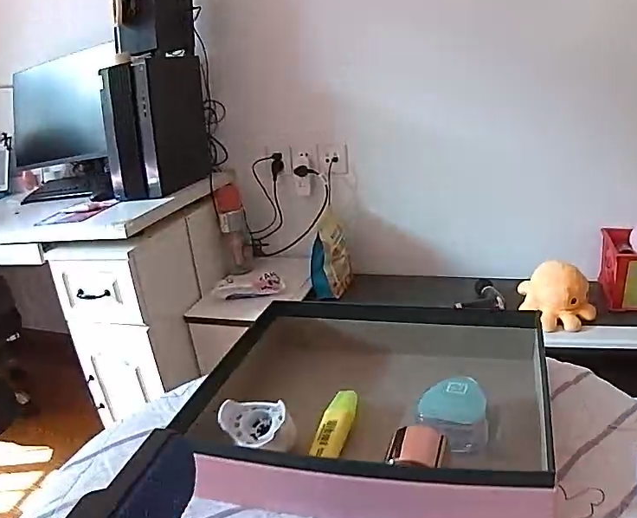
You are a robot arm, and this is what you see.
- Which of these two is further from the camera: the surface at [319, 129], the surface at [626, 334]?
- the surface at [319, 129]
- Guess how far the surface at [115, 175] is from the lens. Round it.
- about 1.4m
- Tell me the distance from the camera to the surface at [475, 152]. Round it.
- about 1.4m
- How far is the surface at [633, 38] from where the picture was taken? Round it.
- about 1.1m
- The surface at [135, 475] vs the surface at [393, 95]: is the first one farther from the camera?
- no
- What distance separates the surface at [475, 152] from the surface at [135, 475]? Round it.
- about 1.4m
